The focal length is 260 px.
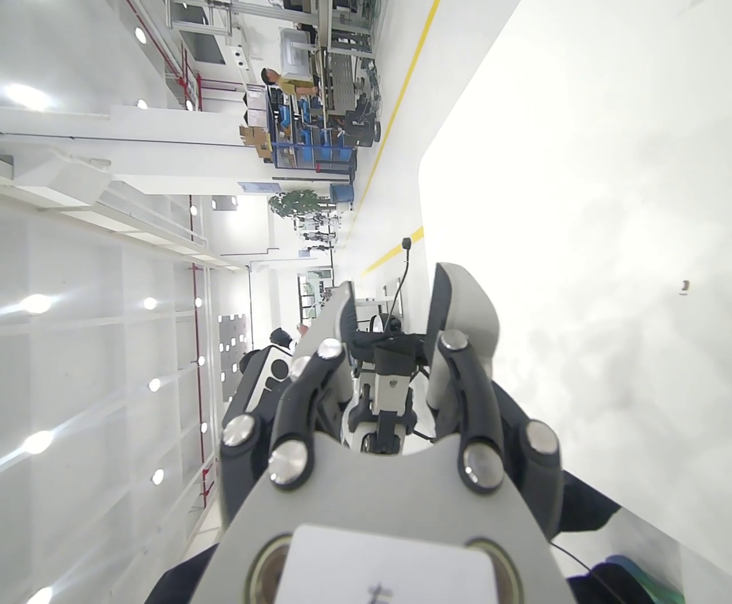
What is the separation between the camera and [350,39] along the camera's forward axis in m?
3.31

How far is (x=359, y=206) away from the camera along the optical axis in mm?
4901

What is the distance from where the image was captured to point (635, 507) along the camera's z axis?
23.4cm

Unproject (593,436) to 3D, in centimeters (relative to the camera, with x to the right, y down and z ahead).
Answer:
(21.6, 16.2, 26.9)

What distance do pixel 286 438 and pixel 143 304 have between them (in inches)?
258.86

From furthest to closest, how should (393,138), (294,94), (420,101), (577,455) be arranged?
1. (294,94)
2. (393,138)
3. (420,101)
4. (577,455)

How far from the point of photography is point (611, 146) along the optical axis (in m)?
0.24

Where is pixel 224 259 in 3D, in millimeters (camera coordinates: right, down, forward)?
(-4029, -568, 6257)

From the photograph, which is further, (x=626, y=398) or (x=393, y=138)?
(x=393, y=138)

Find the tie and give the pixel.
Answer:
(404, 268)

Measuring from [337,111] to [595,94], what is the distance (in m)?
3.98

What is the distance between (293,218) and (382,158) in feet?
12.08

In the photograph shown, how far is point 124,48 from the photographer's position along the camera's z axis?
430.6cm

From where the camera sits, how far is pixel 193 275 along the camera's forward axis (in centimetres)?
619.2

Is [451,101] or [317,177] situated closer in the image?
[451,101]

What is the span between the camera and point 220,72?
18.860 feet

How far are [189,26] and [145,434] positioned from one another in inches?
239.67

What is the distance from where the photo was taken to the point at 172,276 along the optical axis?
5546mm
